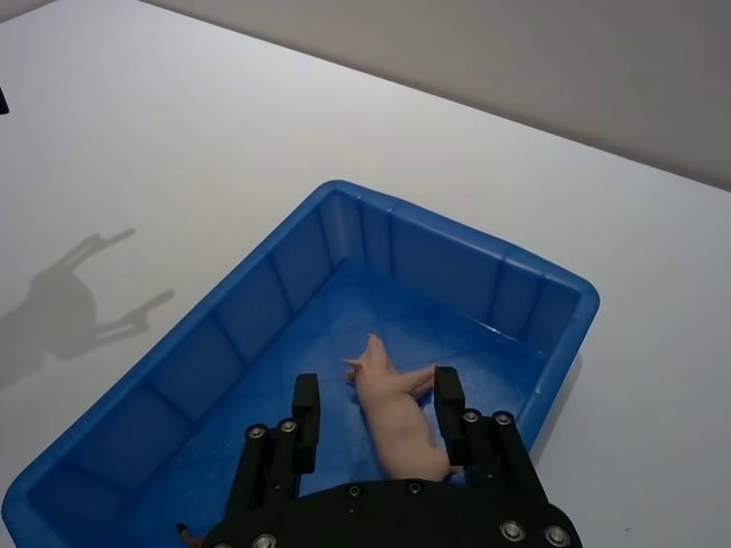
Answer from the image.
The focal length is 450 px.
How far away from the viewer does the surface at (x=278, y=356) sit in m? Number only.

0.296

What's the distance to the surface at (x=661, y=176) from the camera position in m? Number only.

0.369

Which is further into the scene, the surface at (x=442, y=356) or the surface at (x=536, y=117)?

surface at (x=536, y=117)

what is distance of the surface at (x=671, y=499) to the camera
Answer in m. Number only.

0.231

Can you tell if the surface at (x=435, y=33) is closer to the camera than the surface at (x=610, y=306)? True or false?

false

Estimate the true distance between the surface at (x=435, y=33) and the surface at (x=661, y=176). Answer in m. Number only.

0.237

